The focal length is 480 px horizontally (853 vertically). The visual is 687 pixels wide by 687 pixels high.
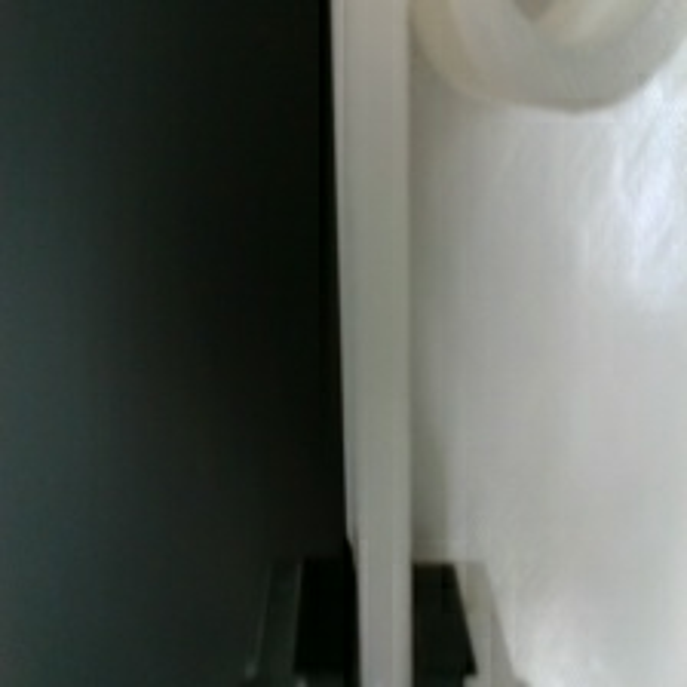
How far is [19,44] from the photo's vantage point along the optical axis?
94 millimetres
